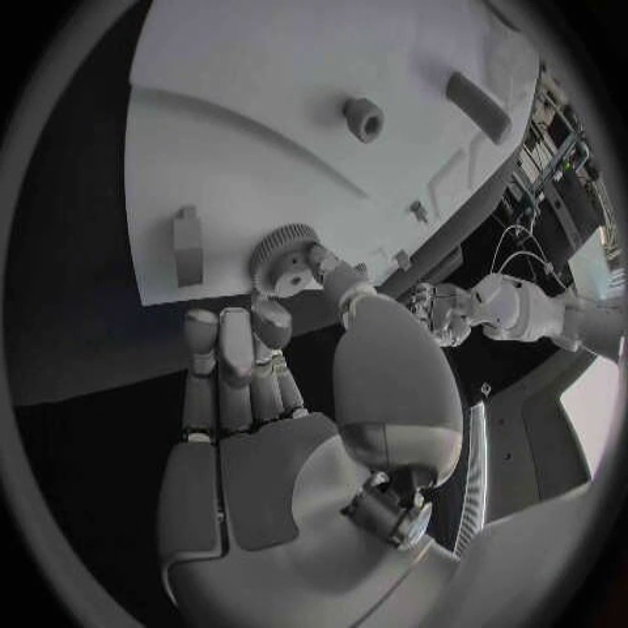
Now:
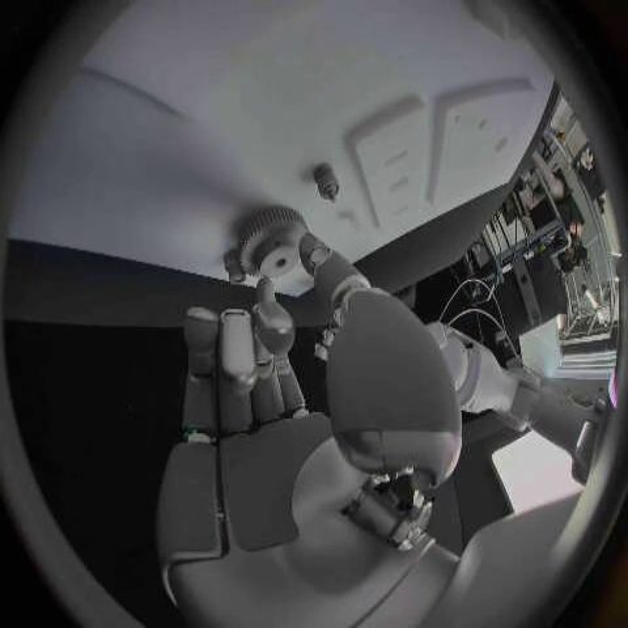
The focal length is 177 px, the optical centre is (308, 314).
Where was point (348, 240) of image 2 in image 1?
[419, 233]
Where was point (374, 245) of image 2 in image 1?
[434, 229]
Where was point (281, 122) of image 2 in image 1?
[401, 187]
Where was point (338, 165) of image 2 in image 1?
[421, 196]
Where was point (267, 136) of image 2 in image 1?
[394, 196]
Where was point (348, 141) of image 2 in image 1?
[428, 184]
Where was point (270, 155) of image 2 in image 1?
[392, 204]
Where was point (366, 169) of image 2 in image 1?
[436, 194]
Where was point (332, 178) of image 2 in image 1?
[422, 207]
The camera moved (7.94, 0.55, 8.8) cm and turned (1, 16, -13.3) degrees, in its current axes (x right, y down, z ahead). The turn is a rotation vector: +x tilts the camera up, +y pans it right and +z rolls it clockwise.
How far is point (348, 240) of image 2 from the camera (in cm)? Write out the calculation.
Same point in image 1: (419, 233)
Lens distortion: too large to triangulate
Estimated depth ≈ 20.2 cm
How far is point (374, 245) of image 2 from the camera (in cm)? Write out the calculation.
Same point in image 1: (434, 229)
Lens distortion: too large to triangulate
Estimated depth ≈ 23.3 cm
